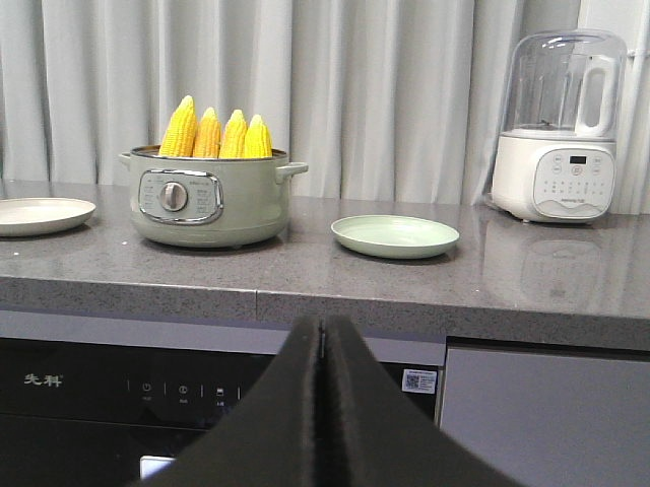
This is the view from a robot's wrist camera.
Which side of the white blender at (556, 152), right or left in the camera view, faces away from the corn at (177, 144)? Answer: right
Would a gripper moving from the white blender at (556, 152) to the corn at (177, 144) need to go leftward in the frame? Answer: yes
